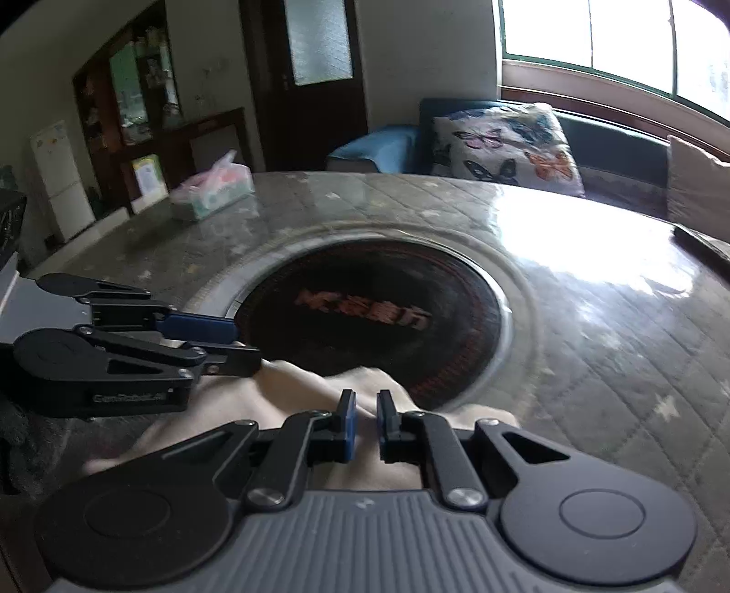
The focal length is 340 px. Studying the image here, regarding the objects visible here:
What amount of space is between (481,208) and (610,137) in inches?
58.60

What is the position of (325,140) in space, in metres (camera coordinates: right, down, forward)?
(-0.269, -1.207, 2.103)

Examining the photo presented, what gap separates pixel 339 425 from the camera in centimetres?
9.9

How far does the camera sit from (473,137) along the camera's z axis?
4.136ft

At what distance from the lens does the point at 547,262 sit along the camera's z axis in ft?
0.98

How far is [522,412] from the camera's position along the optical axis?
0.18 metres

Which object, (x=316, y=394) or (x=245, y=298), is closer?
(x=316, y=394)

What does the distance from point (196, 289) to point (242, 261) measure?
6.1cm

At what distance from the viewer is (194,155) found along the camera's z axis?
2.34 metres

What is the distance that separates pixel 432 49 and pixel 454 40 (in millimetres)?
136

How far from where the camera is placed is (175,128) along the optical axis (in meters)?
1.76

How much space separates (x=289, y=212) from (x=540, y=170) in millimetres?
1205

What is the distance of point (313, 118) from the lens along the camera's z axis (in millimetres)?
2050

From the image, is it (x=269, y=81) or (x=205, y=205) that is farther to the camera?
(x=269, y=81)

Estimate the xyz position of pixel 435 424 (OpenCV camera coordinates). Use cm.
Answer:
(2.0, 3.0, 9.0)

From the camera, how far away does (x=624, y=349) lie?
202 mm

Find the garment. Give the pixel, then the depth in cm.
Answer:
(310, 388), 17.2 cm

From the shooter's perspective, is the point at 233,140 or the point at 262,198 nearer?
the point at 262,198
